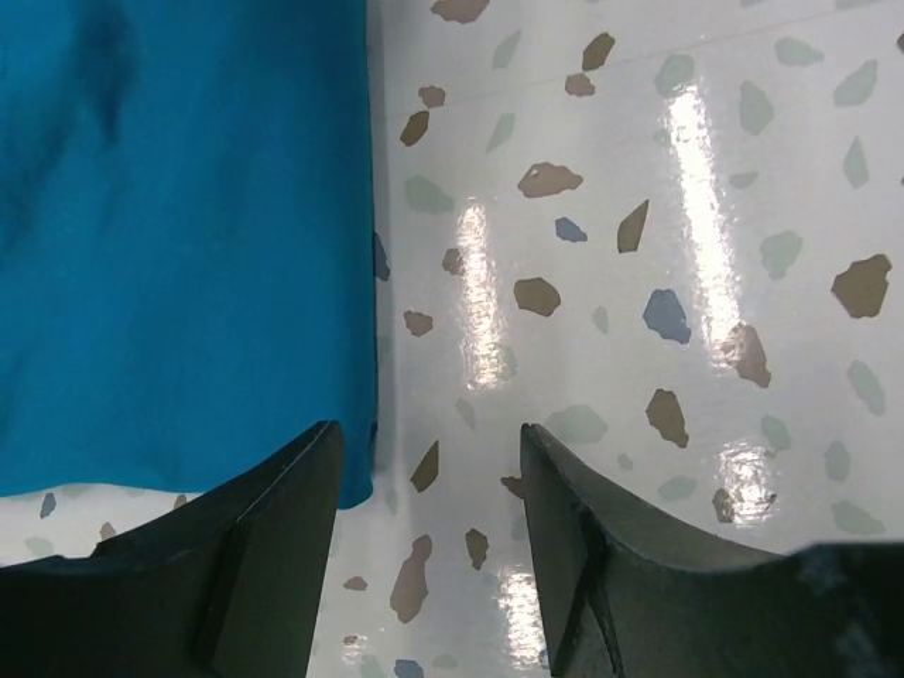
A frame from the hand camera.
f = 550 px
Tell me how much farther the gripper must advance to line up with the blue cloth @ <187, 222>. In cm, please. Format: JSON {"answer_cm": 8.9}
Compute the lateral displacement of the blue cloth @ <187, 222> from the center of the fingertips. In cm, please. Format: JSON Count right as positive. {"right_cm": -9.3}
